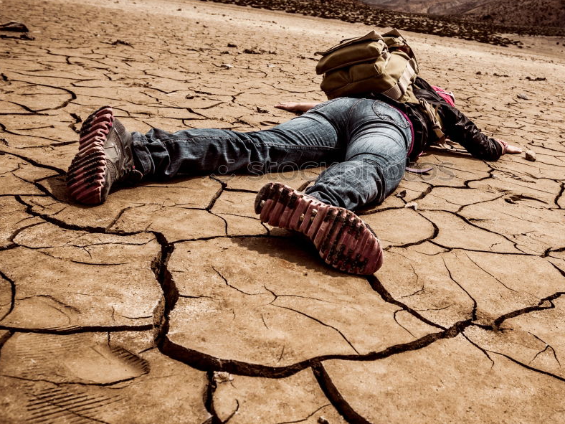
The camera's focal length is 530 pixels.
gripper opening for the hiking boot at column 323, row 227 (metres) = 0.097
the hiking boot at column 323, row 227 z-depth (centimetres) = 118.3
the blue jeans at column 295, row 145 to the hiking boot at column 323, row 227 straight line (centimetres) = 50.2
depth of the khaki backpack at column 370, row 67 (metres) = 1.684
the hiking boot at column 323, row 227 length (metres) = 0.318
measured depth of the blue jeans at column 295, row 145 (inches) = 64.3
